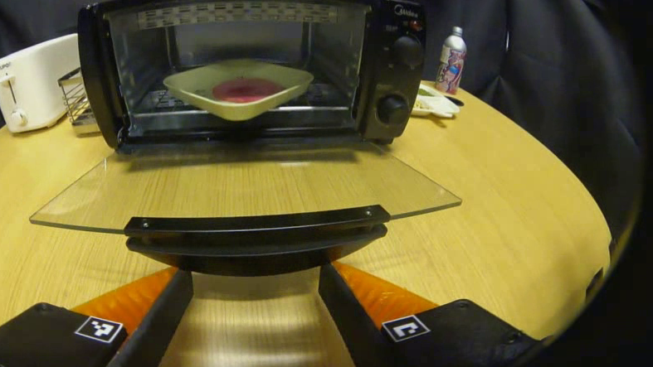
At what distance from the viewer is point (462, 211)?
0.241 m

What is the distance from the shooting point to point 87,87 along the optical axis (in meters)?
0.154

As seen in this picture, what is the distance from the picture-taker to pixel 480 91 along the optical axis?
0.810m

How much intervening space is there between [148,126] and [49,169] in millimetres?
154

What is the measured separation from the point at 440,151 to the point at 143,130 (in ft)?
1.167

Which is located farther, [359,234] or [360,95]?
[360,95]

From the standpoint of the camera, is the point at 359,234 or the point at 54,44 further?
the point at 54,44

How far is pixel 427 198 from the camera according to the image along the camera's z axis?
0.813 ft

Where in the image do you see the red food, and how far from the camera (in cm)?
(246, 91), 25.0 cm

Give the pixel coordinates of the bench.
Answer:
(502,225)

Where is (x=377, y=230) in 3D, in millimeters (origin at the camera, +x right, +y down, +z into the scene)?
(25, 26, 125)

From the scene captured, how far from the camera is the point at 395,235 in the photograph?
0.208 meters

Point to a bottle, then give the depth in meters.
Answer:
(450, 59), 0.483 meters

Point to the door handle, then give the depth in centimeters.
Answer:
(258, 235), 10.4 centimeters

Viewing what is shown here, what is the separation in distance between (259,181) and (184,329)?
0.159 metres

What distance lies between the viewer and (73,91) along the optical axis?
22.2 centimetres

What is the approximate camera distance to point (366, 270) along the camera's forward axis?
0.589 feet

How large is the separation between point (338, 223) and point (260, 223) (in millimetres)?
33

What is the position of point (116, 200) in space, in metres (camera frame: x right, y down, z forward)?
(-0.185, 0.024, 0.184)

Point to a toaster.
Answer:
(31, 81)

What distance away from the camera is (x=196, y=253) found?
0.099 metres
